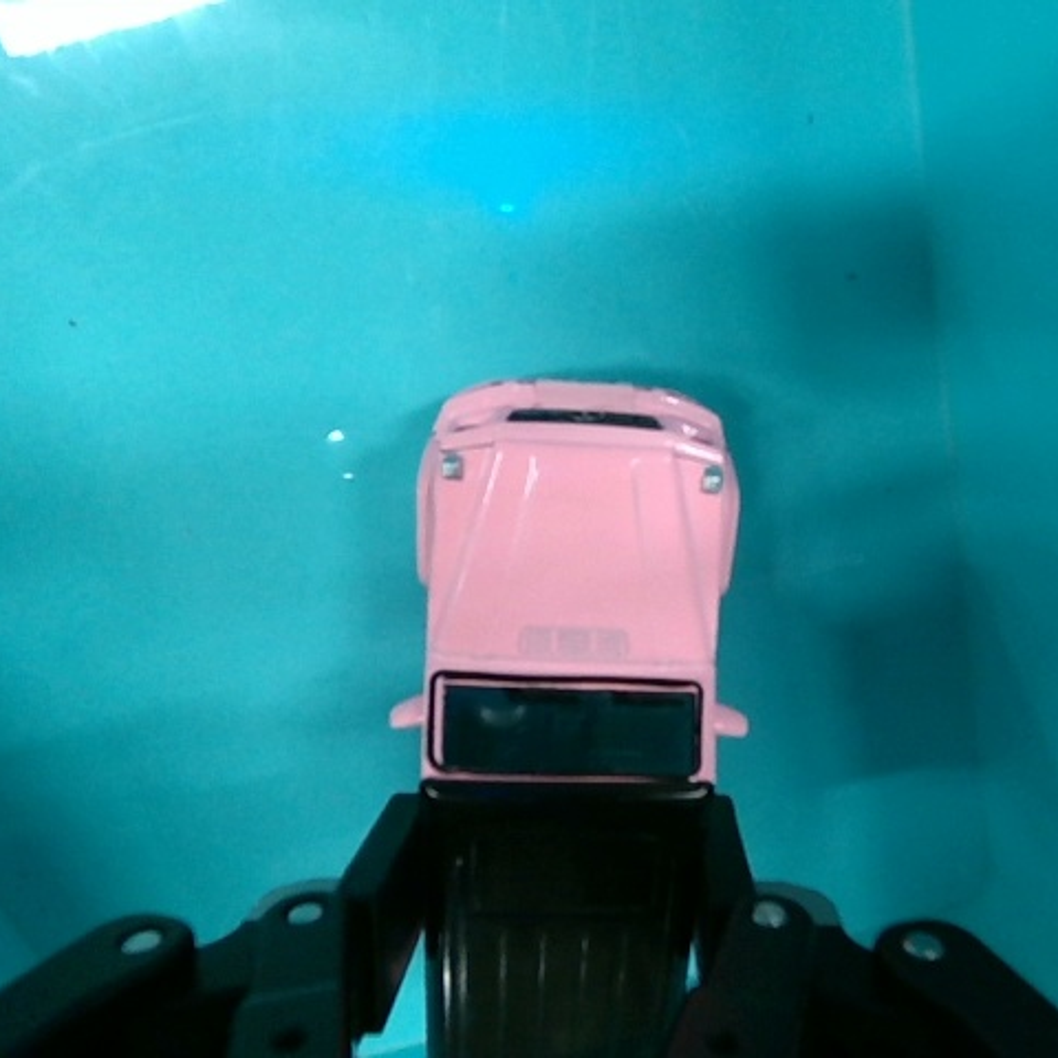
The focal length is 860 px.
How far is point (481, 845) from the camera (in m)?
0.134
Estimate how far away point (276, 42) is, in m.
0.129
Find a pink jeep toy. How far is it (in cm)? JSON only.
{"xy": [578, 501], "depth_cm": 13.3}
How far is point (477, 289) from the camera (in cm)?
14.3
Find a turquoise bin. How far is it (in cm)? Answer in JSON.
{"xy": [975, 258], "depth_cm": 13.7}
